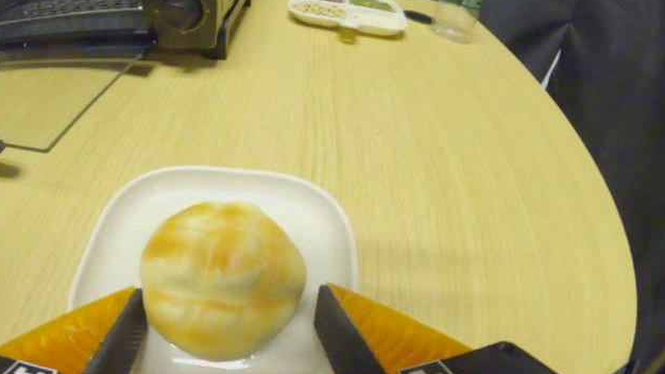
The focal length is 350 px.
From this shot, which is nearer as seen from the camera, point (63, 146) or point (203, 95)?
point (63, 146)

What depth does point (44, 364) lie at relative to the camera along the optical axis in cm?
6.1

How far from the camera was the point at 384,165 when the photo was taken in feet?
0.795

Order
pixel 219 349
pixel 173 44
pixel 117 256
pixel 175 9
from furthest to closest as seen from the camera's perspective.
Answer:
pixel 173 44
pixel 175 9
pixel 117 256
pixel 219 349

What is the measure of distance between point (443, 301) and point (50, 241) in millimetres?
234

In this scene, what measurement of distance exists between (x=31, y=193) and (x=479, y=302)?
0.301 meters

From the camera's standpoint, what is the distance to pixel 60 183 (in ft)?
0.578

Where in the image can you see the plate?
(141, 240)

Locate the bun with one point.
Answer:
(222, 278)

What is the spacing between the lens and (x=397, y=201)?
22.3cm

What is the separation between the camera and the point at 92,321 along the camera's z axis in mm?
95

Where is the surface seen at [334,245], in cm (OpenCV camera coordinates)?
(0.2, 3.7, 18.9)

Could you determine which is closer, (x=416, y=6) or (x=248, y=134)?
(x=248, y=134)

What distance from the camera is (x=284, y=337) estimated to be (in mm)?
148

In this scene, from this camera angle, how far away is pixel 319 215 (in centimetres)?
20.1

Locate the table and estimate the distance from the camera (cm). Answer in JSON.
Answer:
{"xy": [396, 133], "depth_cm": 26.9}

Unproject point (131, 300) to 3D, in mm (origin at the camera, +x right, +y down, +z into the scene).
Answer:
(-80, 57, 119)

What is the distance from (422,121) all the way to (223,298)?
0.231 meters

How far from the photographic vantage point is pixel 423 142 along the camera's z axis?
0.266 meters

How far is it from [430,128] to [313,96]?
0.105 metres
